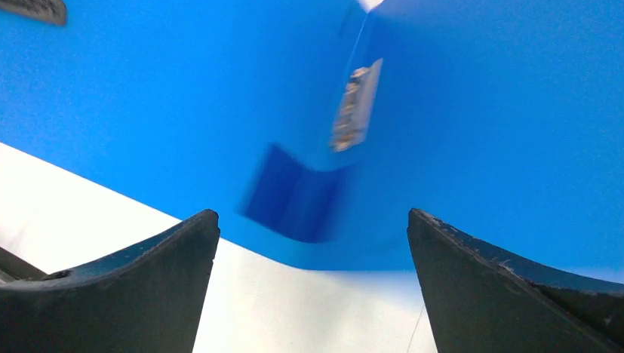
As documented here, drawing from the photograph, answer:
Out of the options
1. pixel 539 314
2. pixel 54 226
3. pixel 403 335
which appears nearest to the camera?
pixel 539 314

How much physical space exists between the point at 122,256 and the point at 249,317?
0.269m

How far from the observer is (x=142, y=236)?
38.9 centimetres

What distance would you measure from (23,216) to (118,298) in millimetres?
501

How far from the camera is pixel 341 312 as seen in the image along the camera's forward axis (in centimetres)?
31.4

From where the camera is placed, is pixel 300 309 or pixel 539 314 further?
pixel 300 309

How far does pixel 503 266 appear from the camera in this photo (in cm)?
8.2

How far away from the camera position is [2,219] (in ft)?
1.446

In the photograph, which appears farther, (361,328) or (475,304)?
(361,328)

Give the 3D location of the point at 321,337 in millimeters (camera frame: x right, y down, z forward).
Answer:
(9, 155, 310)

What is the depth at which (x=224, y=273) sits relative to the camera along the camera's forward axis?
0.352 m

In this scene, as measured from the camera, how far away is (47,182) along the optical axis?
0.450m

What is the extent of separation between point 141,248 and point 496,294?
9.9 centimetres

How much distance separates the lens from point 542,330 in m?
0.062

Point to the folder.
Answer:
[179, 110]

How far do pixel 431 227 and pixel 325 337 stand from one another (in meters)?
0.235

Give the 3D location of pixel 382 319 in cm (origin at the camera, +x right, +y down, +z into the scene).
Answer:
(6.7, 13.6, 30.5)

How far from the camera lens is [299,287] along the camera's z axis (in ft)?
1.086
